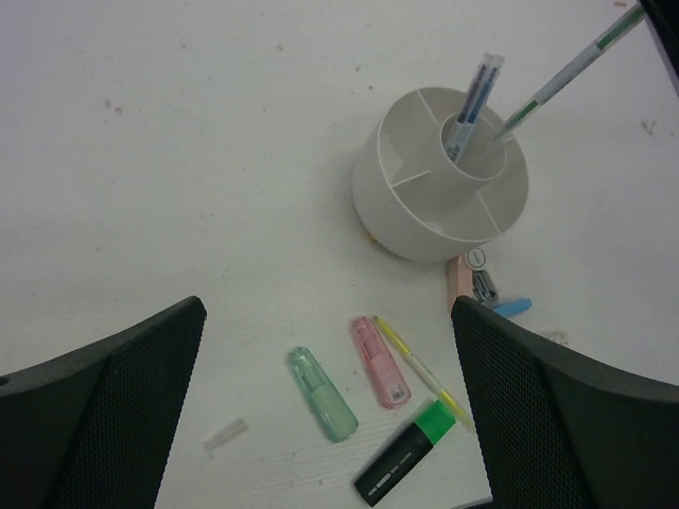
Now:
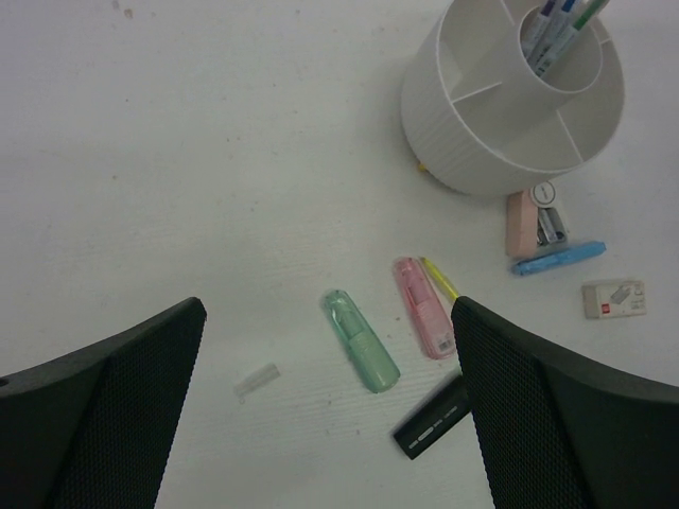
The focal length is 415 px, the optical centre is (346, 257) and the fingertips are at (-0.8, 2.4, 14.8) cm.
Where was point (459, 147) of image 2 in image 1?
[400, 222]
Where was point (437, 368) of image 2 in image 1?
[392, 417]
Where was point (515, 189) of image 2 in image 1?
[450, 255]
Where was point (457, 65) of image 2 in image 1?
[398, 154]
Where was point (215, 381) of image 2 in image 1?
[186, 436]
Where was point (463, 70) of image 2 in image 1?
[403, 158]
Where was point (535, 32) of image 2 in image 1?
[455, 135]
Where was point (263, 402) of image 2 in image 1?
[231, 456]
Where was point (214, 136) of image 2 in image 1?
[190, 213]
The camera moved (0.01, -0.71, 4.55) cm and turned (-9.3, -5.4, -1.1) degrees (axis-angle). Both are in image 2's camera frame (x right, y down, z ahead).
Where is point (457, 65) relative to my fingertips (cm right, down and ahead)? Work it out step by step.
In image 1: (398, 154)
Lens distortion: small, but the parallax is too slight for a reliable depth
Depth ≈ 30.5 cm
Right of the camera ≈ 8.3 cm
Down from the camera ≈ -14.3 cm
From the fingertips = (right, down, depth) - fingertips = (8.3, -14.3, 30.5) - (-0.8, 2.4, 14.8) = (9.1, -16.7, 15.7) cm
Is that point where the fingertips would close? no
